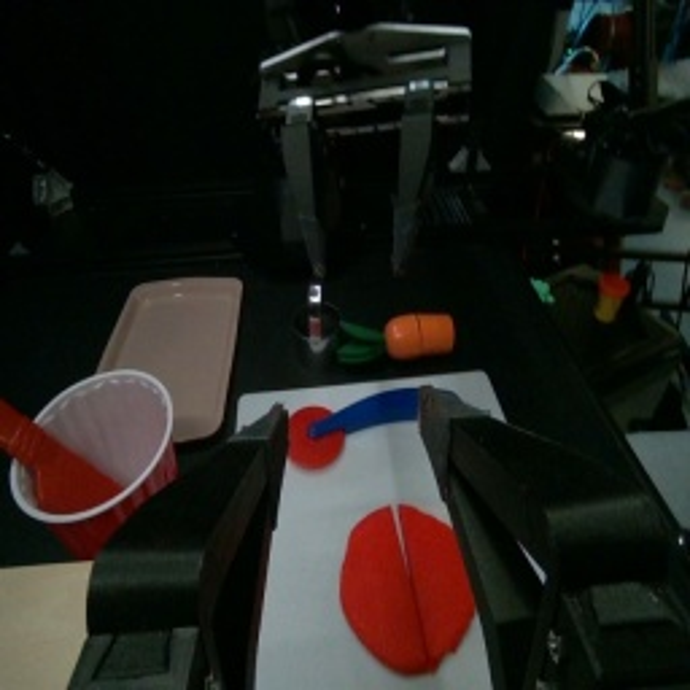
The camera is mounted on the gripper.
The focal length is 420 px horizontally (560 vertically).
Question: What's the z-distance of the spot at 594,586 from the camera? Answer in a sentence.
Answer: It's about 2.8 in away.

Question: How far is the spot at 190,623 away from the spot at 141,640? Tell me briefly.
Answer: Somewhere around 0.3 in.

Question: Please determine how far apart the spot at 572,567 and the spot at 594,586 are. Answer in a sentence.
Answer: They're about 0.2 in apart.

